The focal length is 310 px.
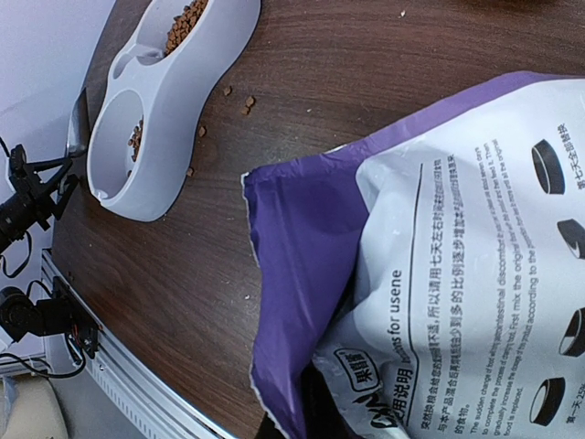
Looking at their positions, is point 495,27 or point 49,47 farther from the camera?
point 49,47

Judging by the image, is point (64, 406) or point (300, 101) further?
point (64, 406)

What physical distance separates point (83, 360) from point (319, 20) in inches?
23.81

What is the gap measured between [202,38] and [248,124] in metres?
0.095

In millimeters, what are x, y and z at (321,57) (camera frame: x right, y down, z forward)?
(20, -132, 232)

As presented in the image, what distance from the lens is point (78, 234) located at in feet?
1.409

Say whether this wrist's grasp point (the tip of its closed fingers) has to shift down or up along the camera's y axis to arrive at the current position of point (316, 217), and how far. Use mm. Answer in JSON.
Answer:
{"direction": "up", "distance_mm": 55}

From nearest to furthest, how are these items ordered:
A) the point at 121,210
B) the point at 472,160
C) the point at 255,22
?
1. the point at 472,160
2. the point at 255,22
3. the point at 121,210

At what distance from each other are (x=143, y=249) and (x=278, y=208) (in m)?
0.281

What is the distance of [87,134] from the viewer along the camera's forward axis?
1.344ft

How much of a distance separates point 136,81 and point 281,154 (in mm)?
182

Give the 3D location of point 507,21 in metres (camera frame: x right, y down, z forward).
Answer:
(0.157, -0.145, 0.161)

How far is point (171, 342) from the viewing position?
0.987ft

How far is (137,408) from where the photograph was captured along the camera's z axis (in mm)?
336

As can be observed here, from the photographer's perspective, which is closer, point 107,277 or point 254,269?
point 254,269

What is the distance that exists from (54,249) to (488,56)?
73.1 centimetres

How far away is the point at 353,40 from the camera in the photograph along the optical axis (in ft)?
0.721

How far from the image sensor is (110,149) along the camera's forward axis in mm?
333

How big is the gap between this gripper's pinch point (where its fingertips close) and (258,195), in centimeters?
6.9

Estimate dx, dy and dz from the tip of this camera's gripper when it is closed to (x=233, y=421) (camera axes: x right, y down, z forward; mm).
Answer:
(-64, 148, 166)

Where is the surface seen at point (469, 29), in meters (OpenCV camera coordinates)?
(0.128, -0.139, 0.176)

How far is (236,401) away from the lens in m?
0.256

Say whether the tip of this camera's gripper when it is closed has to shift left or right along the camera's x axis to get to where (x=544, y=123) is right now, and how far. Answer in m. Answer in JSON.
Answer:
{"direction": "right", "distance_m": 0.082}

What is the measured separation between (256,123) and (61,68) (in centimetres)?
51.5

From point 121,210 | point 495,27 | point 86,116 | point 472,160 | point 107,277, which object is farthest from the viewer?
point 86,116

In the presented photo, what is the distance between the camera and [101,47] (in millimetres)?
453

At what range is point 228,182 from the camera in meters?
0.270
